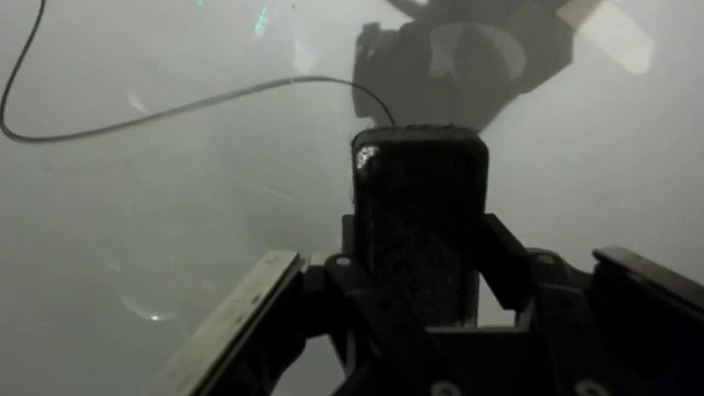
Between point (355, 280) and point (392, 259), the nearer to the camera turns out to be point (355, 280).
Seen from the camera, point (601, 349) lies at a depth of 0.082 meters.
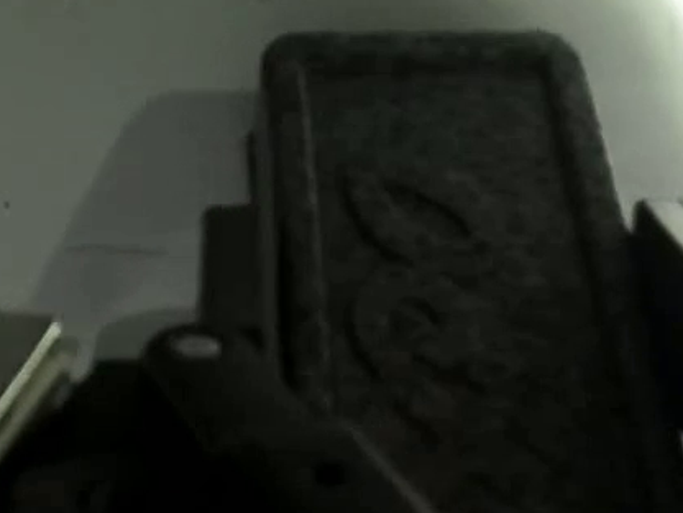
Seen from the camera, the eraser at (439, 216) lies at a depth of 0.172 meters.
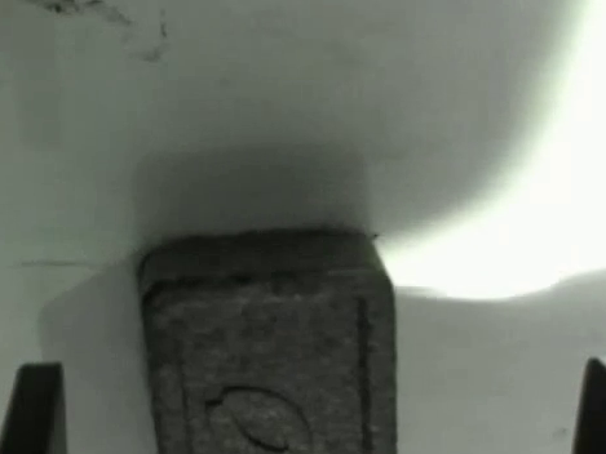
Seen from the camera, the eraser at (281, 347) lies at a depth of 0.178 meters.
